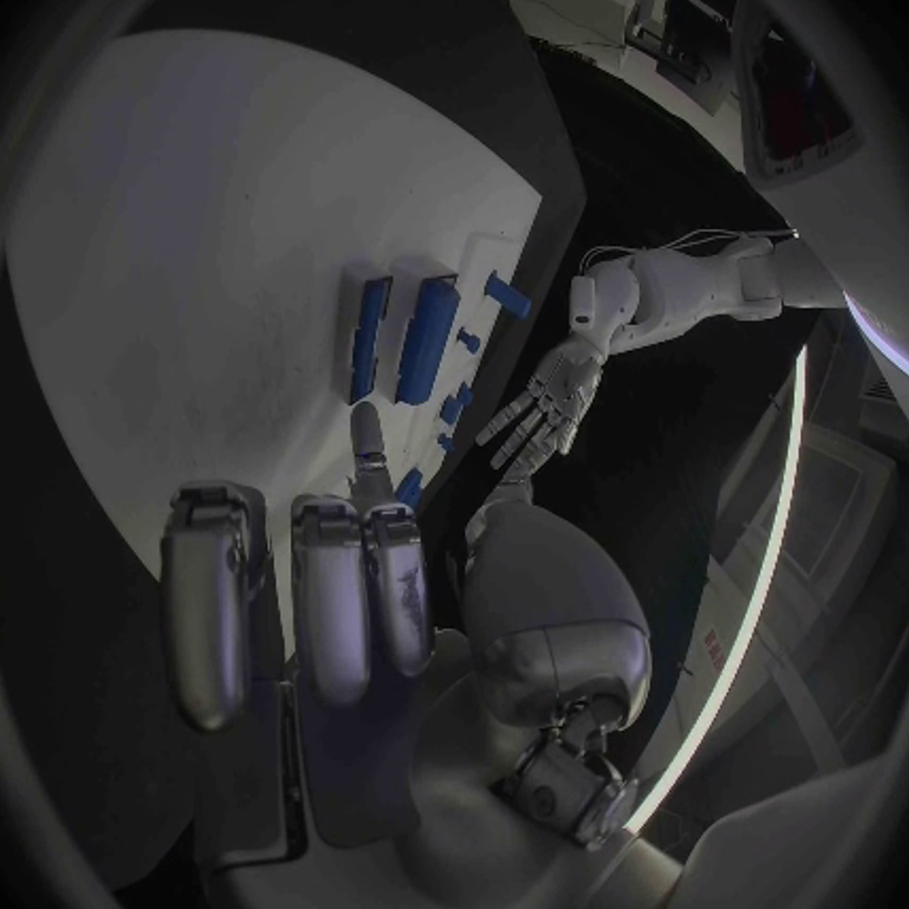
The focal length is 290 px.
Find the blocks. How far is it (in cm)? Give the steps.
Pixel: (427, 336)
Edge pixels: (406, 333), (445, 345)
Apparent span = √((445 - 406)² + (345 - 333)²) = 41 px
True span ≈ 2.4 cm
Depth = focal length · true span / apparent span = 290 · 2.4 / 41 = 17.0 cm
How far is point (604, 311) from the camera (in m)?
0.364
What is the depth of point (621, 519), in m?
0.818
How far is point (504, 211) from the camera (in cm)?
22.6
